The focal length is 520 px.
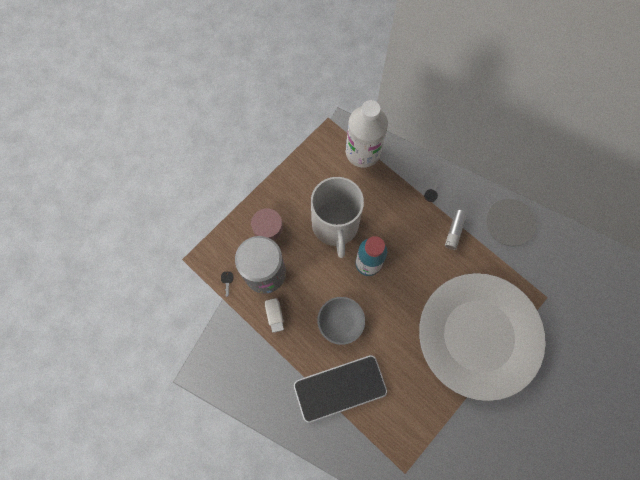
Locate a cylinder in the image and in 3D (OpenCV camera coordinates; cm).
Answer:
(267, 224), at (-9.3, -2.7, 91.9)

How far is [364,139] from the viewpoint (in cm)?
87.5

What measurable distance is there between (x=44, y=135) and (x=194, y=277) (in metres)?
0.708

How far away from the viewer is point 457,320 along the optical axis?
2.935 feet

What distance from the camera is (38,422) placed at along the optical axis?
1.463 m

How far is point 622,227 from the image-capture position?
1.425 m

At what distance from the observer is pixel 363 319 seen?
88.1 centimetres

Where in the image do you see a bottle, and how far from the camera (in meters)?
(366, 134), 0.868 meters

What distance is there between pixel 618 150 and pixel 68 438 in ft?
5.203

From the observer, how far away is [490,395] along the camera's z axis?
848 mm

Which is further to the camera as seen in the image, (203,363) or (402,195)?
(402,195)

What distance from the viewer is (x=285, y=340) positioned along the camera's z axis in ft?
2.917

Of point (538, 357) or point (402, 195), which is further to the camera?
point (402, 195)

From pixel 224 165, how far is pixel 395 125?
1.831ft

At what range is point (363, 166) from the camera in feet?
3.198

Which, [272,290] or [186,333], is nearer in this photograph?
[272,290]

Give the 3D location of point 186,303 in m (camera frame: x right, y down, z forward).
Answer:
(-0.398, 0.190, 1.557)

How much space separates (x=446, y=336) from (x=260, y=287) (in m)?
0.326

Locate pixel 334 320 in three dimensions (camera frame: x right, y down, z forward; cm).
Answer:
(2.5, 13.8, 89.5)
